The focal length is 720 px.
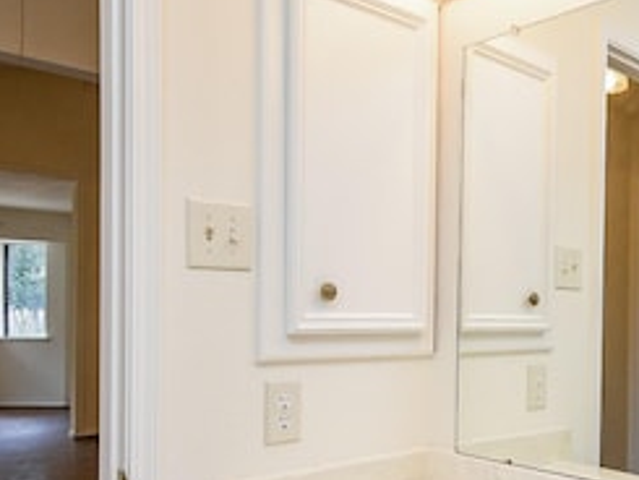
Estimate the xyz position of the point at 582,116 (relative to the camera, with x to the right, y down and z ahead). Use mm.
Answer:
(554, -257, 1452)

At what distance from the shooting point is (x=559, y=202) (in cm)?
148

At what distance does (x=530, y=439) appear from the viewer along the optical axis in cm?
143

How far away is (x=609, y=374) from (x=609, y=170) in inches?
16.1

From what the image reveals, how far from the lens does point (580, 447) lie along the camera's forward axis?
133cm

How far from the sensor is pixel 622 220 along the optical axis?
1.33 meters

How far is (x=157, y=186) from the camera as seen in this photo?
1.29 m

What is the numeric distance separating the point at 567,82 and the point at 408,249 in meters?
0.49

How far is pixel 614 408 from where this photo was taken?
51.0 inches

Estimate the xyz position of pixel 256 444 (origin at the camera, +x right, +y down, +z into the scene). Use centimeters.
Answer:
(-11, 39, 136)

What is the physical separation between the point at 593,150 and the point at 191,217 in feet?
2.62

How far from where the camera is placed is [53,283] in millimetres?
9547

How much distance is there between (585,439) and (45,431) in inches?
279

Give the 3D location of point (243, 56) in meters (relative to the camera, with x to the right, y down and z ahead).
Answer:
(-0.12, -0.33, 1.41)

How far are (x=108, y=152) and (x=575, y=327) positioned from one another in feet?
3.07

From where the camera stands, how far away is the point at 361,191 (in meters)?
1.53

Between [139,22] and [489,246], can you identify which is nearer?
[139,22]

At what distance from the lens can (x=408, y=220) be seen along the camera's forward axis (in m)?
1.59

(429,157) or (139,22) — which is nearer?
(139,22)

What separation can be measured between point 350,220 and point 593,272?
0.51 meters
